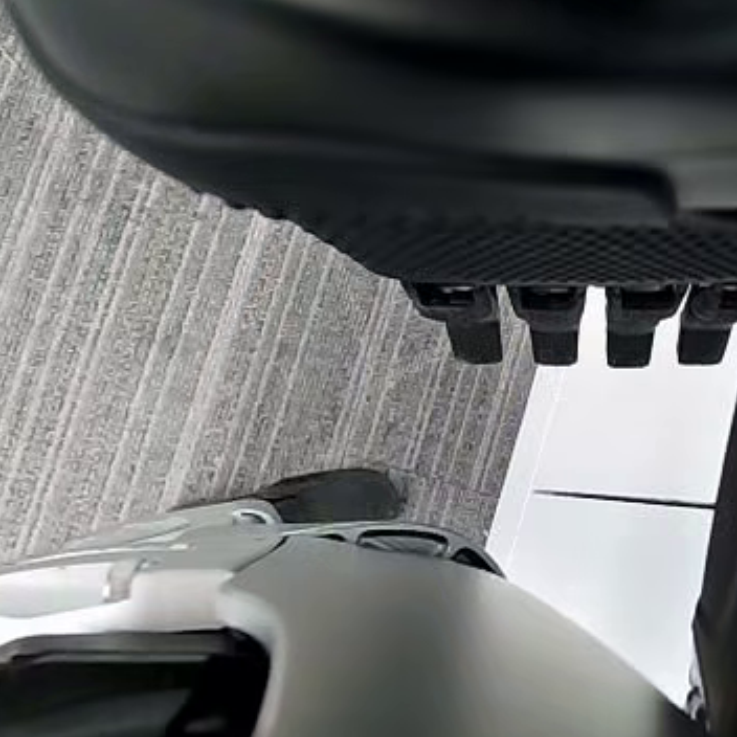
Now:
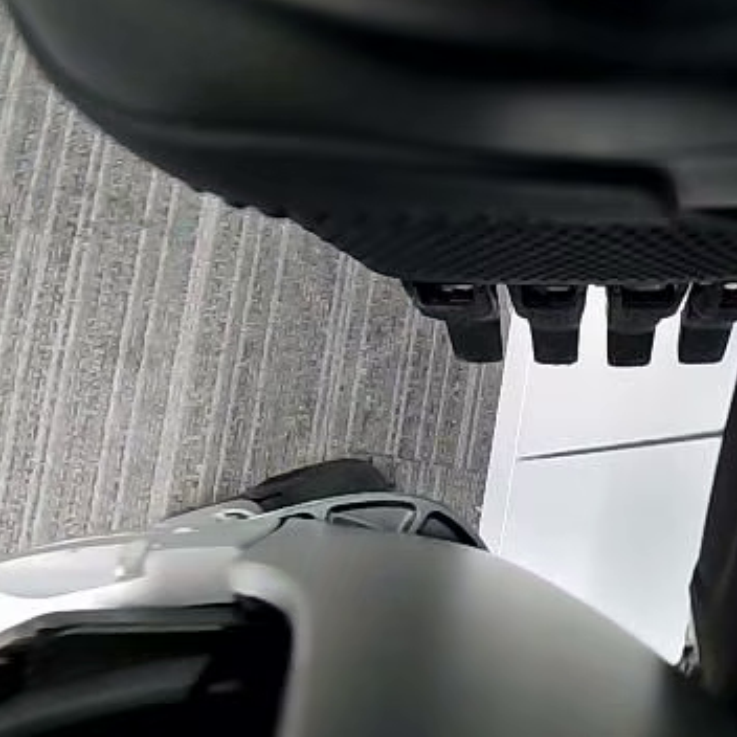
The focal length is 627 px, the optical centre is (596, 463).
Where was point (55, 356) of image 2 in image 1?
[91, 334]
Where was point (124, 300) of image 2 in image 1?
[168, 287]
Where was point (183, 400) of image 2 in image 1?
[211, 392]
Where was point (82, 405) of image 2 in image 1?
[111, 385]
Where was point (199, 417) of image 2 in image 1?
[225, 410]
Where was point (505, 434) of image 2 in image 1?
[523, 464]
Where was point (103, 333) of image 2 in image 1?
[142, 317]
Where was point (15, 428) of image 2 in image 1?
[41, 399]
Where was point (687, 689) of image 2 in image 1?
on the gripper
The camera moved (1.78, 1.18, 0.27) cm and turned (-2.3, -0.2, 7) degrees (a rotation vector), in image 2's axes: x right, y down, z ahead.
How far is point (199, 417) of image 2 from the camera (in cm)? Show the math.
In image 1: (225, 410)
Lens distortion: small
Without the rotation = (225, 410) rotated by (2.3, 0.2, -7) degrees = (222, 430)
Disparity in x = 222 - 199 = 23 px
Pixels from centre = 222 - 596 = -374 px
Depth = (focal length * move right - pixels from centre * move ahead) / disparity = (627 * 1.78 - (-374) * 0.27) / 23 = (1116.06 - (-100.98)) / 23 = 1217.04 / 23 = 52.9 cm
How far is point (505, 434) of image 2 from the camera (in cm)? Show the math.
In image 1: (523, 464)
Lens distortion: small
Without the rotation = (523, 464) rotated by (2.3, 0.2, -7) degrees = (524, 448)
Disparity in x = 524 - 505 = 19 px
Pixels from centre = 524 - 596 = -72 px
Depth = (focal length * move right - pixels from centre * move ahead) / disparity = (627 * 1.78 - (-72) * 0.27) / 19 = (1116.06 - (-19.44)) / 19 = 1135.5 / 19 = 59.8 cm
